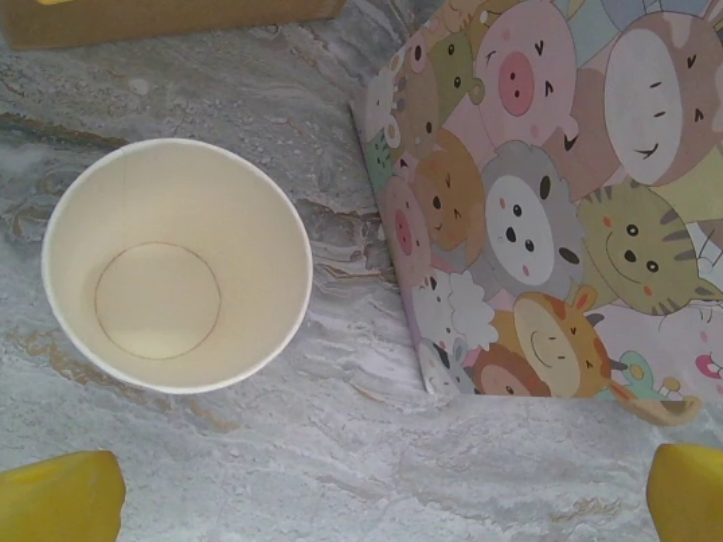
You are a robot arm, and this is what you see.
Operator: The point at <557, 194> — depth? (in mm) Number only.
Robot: 216
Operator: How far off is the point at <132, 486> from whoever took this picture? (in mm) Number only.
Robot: 274
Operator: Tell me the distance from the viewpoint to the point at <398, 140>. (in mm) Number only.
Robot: 316
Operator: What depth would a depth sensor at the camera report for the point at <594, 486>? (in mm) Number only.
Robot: 409
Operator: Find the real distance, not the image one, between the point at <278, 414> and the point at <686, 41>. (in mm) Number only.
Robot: 265
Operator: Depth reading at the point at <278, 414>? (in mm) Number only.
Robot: 313
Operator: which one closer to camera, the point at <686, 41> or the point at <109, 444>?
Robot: point at <686, 41>
